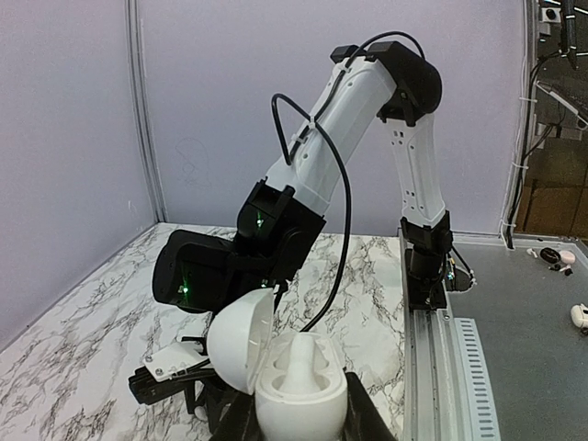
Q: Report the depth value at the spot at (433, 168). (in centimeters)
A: 42.3
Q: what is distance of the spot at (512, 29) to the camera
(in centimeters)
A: 48.9
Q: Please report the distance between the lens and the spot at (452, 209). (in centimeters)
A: 71.1
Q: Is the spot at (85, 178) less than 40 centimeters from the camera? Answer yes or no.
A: No
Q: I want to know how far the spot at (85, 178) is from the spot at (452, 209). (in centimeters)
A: 92.5
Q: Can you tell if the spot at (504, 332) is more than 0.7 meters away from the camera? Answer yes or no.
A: No
